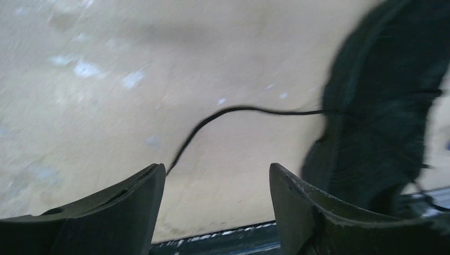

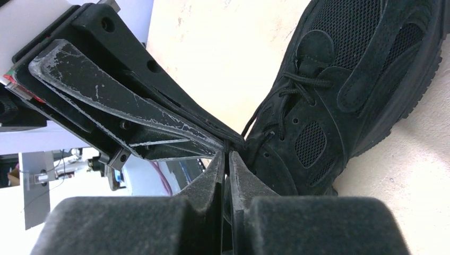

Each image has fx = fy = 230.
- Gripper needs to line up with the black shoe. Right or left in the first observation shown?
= right
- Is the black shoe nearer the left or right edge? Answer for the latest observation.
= right
